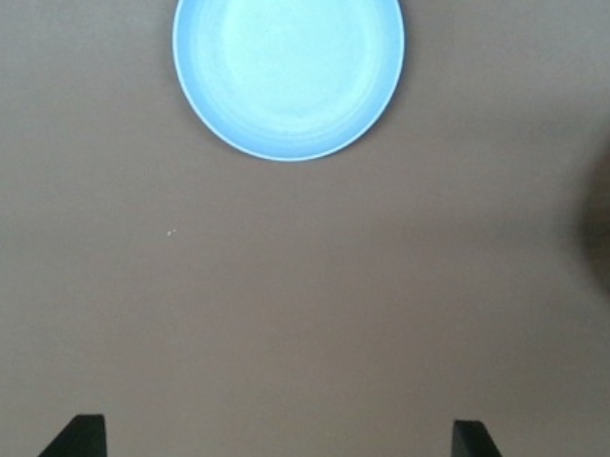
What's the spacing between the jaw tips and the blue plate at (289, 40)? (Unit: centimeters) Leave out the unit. 42.7
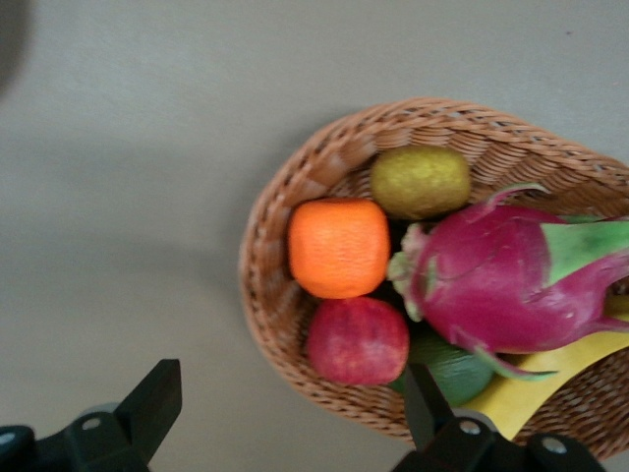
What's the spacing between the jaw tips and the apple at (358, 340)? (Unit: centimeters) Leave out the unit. 9.5
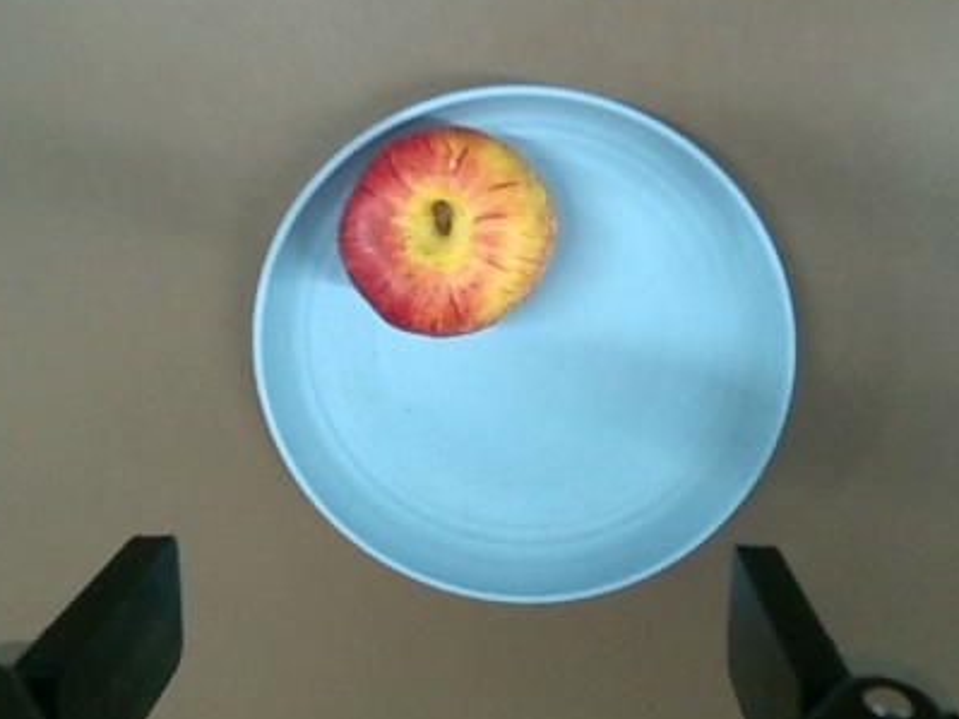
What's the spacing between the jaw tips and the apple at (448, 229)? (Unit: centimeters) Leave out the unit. 15.8
